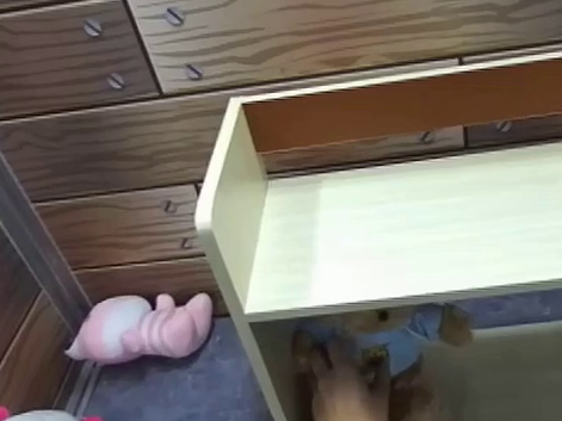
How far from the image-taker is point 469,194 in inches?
24.34

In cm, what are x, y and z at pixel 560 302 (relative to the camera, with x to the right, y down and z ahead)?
(38.6, 12.8, 85.6)

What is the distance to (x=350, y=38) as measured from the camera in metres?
0.723

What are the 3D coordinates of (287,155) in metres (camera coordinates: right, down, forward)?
(0.009, -0.070, 0.840)

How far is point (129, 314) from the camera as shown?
0.944 meters

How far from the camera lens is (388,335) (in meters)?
0.714

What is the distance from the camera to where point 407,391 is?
29.14 inches

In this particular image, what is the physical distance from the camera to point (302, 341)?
0.726 meters

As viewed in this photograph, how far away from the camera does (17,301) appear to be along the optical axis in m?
0.928

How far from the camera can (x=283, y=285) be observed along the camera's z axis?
0.581 m

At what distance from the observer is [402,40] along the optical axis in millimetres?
717

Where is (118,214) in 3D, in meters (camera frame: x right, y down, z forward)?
(-0.217, 0.006, 0.909)
